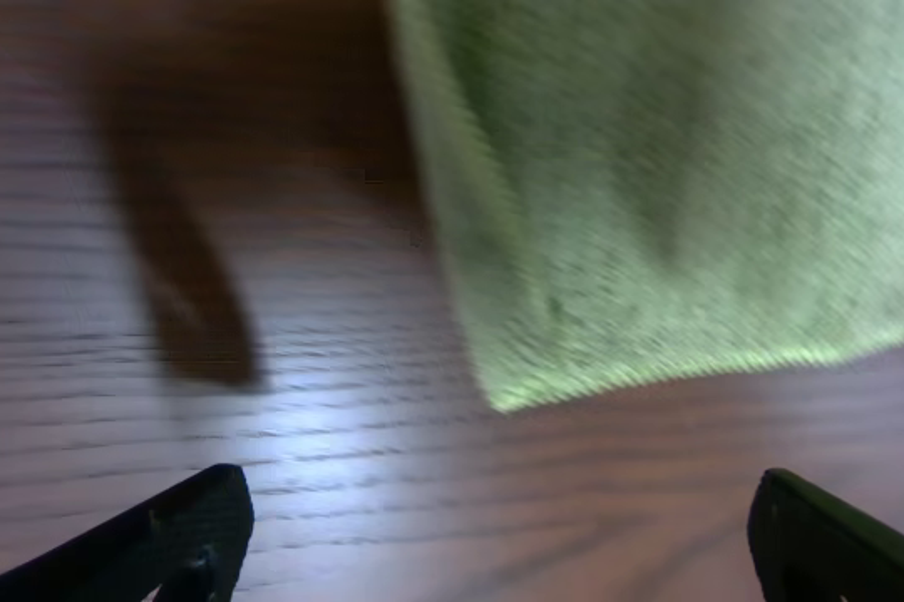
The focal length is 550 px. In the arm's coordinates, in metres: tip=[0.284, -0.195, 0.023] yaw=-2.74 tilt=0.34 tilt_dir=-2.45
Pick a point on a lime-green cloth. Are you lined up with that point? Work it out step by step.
Lime-green cloth: pixel (727, 168)
Going straight down, the gripper lands at: (442, 397)
Offset right in the image ≈ 0.067 m
Offset up in the image ≈ 0.051 m
Image right, in the arm's axes = (cos(yaw), sin(yaw)) = (cos(-2.74), sin(-2.74)) = (-0.920, -0.391)
Image up, in the arm's axes = (-sin(yaw), cos(yaw)) = (0.391, -0.920)
Move = offset right × image right + offset up × image up = 0.067 × (-0.920, -0.391) + 0.051 × (0.391, -0.920) = (-0.042, -0.073) m
Goal = tip + move = (0.284, -0.195) + (-0.042, -0.073) = (0.242, -0.268) m
Length of the move = √((-0.042)² + (-0.073)²) = 0.084 m
Lined up (within 0.02 m)? 0.084 ≥ 0.02, so no
